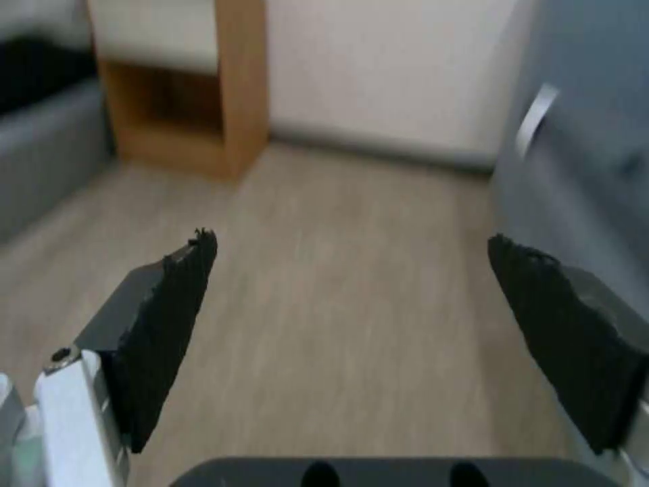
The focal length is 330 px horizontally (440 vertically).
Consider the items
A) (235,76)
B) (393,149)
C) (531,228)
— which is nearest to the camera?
(531,228)

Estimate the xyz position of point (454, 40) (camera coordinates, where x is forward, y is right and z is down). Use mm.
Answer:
(1016, 405, -477)

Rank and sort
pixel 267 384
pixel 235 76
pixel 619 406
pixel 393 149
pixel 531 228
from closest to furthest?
pixel 619 406 < pixel 267 384 < pixel 531 228 < pixel 235 76 < pixel 393 149

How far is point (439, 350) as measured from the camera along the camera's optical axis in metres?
0.647

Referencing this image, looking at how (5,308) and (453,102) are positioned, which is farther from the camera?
(453,102)

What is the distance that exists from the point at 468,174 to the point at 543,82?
0.348 meters

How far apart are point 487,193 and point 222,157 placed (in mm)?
864

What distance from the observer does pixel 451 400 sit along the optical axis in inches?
22.60

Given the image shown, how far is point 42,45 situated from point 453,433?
114.7 centimetres

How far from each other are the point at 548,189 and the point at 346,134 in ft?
2.292

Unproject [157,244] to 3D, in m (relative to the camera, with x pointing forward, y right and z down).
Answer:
(0.807, -0.411, 0.001)

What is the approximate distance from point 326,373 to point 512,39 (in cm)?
93.6

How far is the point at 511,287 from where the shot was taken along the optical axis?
0.361 feet

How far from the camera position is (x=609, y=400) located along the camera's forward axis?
75 millimetres

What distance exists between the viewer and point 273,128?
1.254 meters

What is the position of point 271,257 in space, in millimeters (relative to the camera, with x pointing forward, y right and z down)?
(806, -130, 24)

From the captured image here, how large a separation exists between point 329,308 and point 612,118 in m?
0.616

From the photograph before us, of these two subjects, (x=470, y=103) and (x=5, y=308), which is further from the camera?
(x=470, y=103)

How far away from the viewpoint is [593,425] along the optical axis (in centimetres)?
8.0

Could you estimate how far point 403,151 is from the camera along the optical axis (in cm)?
118.7

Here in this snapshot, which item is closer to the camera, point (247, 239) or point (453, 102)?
point (247, 239)

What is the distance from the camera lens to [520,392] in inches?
23.23

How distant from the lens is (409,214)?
0.980 meters
